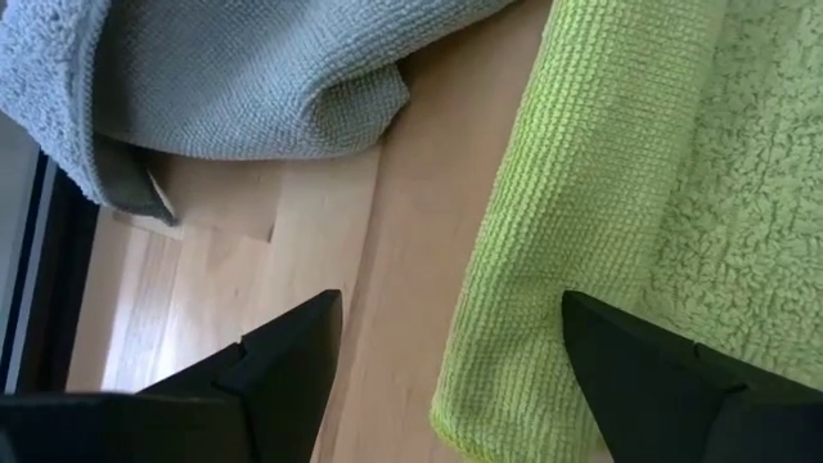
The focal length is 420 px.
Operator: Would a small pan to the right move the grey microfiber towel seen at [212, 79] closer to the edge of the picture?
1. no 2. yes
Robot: 2. yes
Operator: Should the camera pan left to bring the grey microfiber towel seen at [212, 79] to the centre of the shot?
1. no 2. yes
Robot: 2. yes
